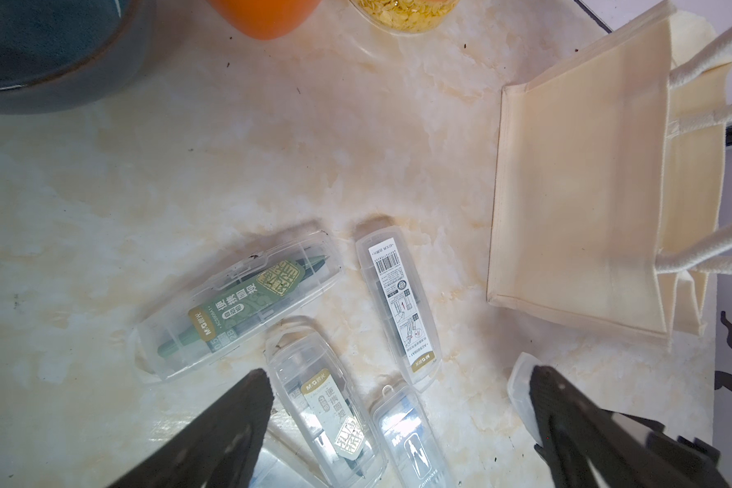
Input: How should the TCP move vertically in its camera image, up or down, to point straight at the orange cup @ (264, 16)?
Output: As shown by the wrist cam, the gripper reaches the orange cup @ (264, 16) in aim by moving up.
Input: From the tips of the fingers, how far forward along the approach axis is the orange cup @ (264, 16) in meters?
Output: The forward distance from the fingertips along the approach axis to the orange cup @ (264, 16) is 0.166 m.
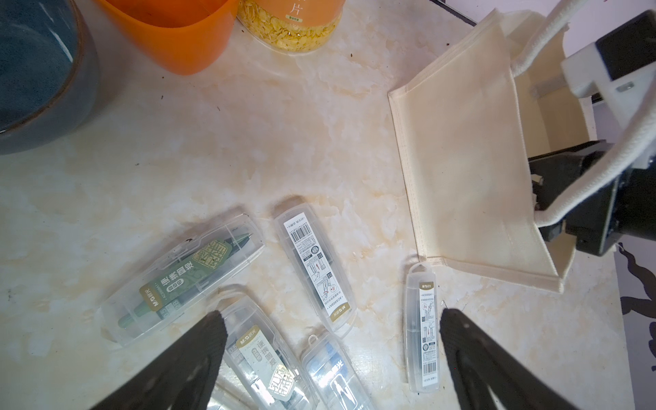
Input: How should the TCP move vertically in its camera image, up or down, to point straight at the canvas bag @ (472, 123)?
Output: As shown by the wrist cam, the gripper reaches the canvas bag in aim by moving up.
Input: From the tips of the fingers, how far forward along the approach axis is the canvas bag in meters?
Output: The forward distance from the fingertips along the approach axis to the canvas bag is 0.173 m.
